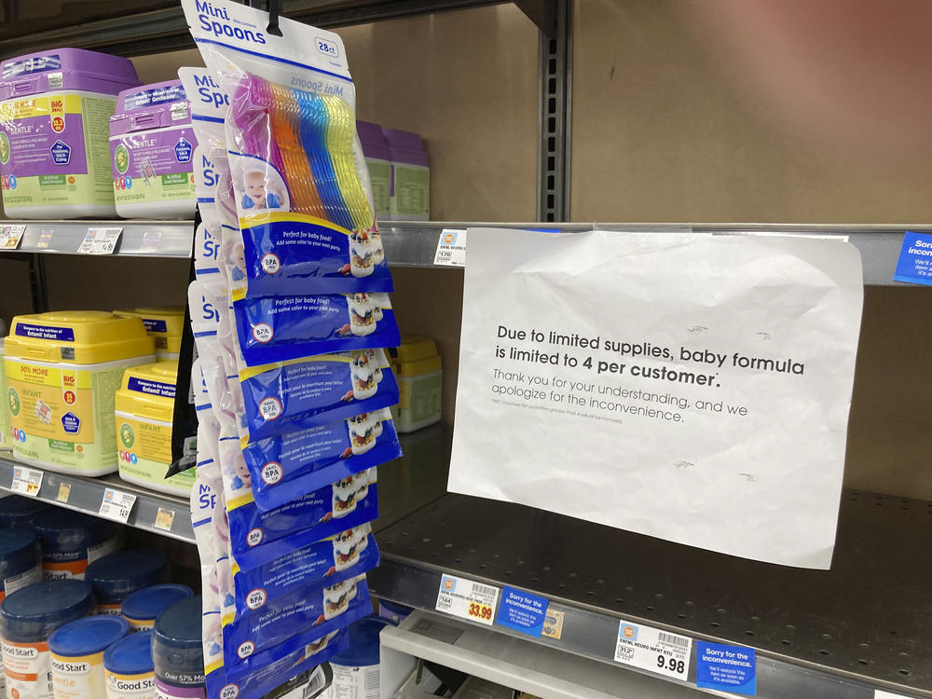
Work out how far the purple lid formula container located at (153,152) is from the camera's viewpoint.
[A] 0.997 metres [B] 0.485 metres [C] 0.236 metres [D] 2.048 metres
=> [A] 0.997 metres
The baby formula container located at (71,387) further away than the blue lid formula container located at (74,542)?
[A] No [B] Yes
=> [A] No
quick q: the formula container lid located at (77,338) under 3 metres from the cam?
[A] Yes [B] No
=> [A] Yes
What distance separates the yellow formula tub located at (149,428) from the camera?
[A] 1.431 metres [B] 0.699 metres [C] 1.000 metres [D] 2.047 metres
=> [C] 1.000 metres
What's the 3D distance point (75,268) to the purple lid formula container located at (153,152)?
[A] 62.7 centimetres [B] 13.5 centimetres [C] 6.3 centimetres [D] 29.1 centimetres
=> [A] 62.7 centimetres
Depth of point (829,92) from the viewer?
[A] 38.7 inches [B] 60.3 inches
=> [A] 38.7 inches
